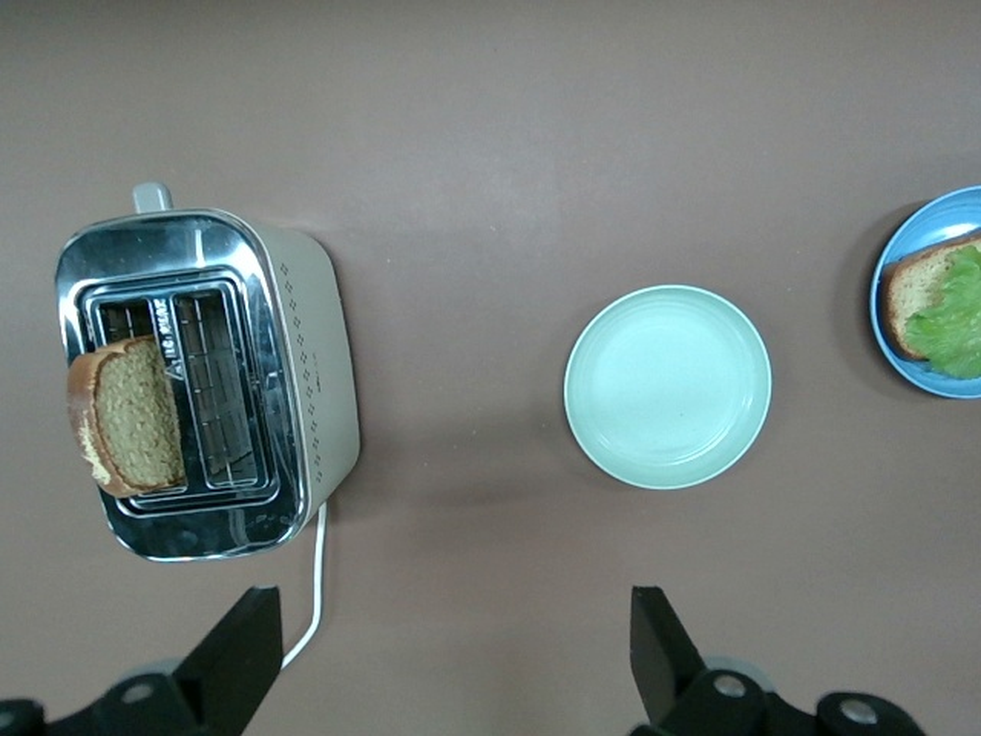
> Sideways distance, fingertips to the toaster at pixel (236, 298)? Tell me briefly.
6.5 inches left.
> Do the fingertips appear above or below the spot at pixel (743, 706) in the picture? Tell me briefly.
In the picture, the fingertips are above the spot at pixel (743, 706).
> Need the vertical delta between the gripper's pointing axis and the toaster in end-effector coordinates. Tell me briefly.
Roughly 3.7 inches up.
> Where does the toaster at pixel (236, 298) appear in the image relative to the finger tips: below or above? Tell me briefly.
In the image, the toaster at pixel (236, 298) is above the finger tips.
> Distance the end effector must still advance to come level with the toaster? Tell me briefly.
Still 9.7 inches.
